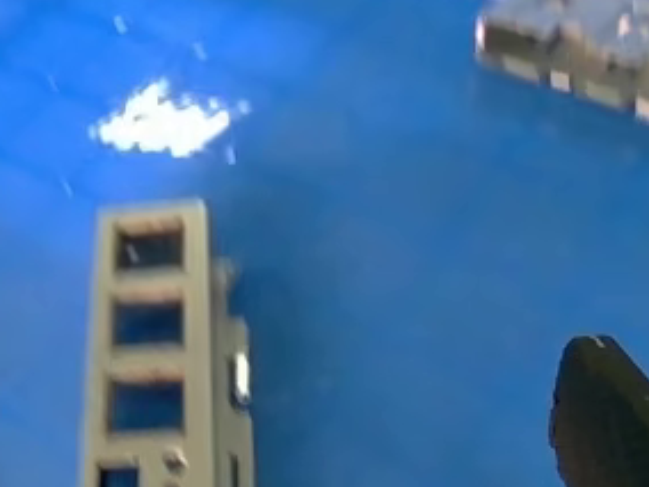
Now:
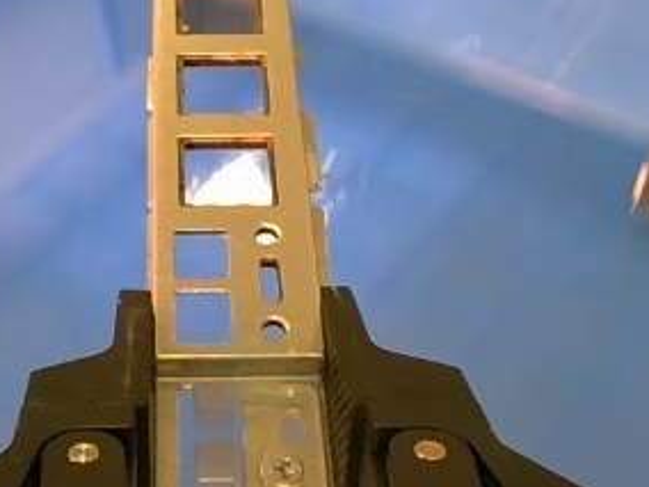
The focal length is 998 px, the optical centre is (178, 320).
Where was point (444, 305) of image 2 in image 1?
[284, 173]
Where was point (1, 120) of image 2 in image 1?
out of view
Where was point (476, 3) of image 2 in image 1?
out of view
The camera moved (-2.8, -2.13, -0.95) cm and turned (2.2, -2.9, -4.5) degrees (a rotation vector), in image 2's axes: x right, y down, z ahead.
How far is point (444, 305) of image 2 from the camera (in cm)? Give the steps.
Match in image 1: (284, 173)
Lens distortion: small
Corrected for the turn = (284, 173) rotated by (-2.2, 2.9, 4.5) degrees = (344, 222)
Shift in x = 344 - 444 = -100 px
Pixels from centre = 344 - 178 = 166 px
Depth = (focal length * move right - pixels from centre * move ahead) / shift = (998 * (-2.8) - 166 * (-0.95)) / (-100) = (-2794.4 - (-157.7)) / (-100) = -2636.7 / (-100) = 26.4 cm
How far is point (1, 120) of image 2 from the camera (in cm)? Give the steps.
Match in image 1: out of view, so can't triangulate
Depth ~ 30.6 cm
